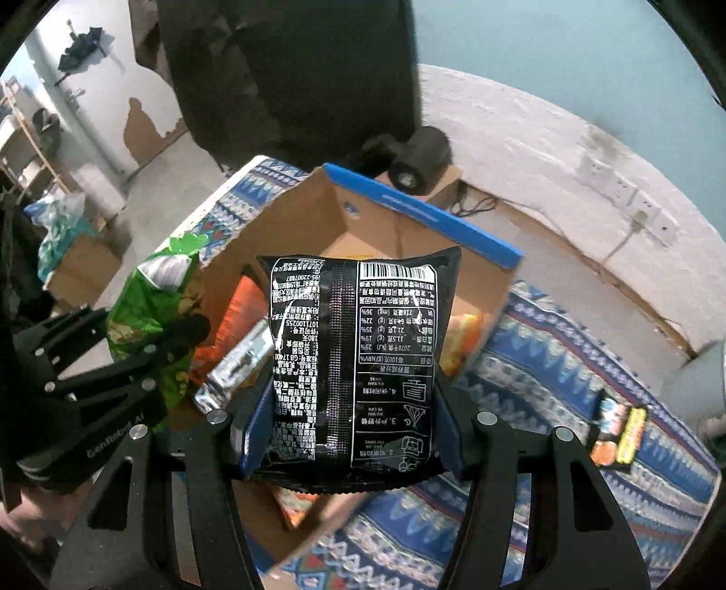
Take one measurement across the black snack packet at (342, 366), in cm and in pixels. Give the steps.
Actual span ≈ 5.9 cm
Edge pixels: (273, 363), (435, 372)
Span in pixels = √((435 − 273)² + (372 − 363)²) = 162 px
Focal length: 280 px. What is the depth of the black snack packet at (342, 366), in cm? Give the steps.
Depth = focal length × actual span ÷ span in pixels = 280 × 5.9 ÷ 162 = 10.2 cm
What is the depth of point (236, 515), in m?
0.042
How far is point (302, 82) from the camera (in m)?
0.430
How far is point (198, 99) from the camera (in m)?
0.440
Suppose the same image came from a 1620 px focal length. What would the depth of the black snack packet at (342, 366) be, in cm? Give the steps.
Depth = focal length × actual span ÷ span in pixels = 1620 × 5.9 ÷ 162 = 59.0 cm
